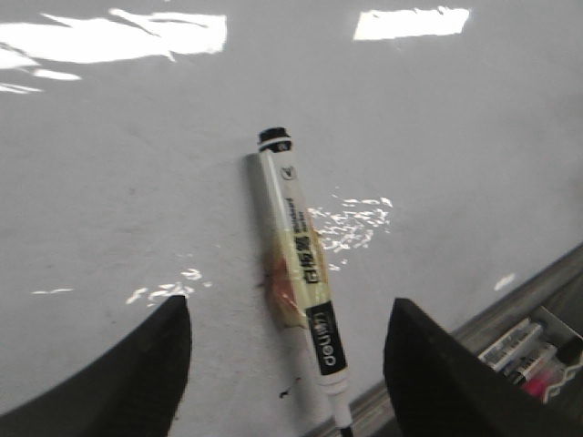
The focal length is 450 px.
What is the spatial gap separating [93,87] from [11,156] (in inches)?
1.58

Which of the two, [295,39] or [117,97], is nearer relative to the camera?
[117,97]

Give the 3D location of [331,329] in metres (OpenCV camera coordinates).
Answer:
(0.016, 0.053, 0.185)

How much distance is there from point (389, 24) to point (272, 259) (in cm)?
16.6

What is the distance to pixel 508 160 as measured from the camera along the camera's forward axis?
0.322 m

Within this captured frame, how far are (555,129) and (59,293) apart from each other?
1.199 ft

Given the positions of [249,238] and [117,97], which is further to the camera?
[249,238]

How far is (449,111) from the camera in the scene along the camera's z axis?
29.5 cm

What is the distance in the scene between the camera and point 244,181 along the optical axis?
20.9cm

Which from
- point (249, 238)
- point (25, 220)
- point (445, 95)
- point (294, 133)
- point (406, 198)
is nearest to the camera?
point (25, 220)

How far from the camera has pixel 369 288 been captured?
0.783ft

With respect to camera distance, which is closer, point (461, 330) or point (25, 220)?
point (25, 220)

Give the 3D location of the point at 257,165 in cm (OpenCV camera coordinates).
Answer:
(-1.7, -1.7, 21.4)

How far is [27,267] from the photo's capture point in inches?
6.35

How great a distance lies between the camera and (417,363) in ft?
0.308

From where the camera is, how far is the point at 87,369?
3.07 inches

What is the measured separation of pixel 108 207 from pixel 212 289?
54 mm

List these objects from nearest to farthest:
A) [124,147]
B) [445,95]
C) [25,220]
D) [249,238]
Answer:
[25,220] → [124,147] → [249,238] → [445,95]

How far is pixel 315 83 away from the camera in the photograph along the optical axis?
239 mm

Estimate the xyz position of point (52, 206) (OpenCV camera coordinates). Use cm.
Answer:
(-8.9, 0.2, 16.8)

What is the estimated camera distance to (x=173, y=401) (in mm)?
100

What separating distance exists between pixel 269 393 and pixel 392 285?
0.089m

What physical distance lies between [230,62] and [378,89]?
9.3 centimetres
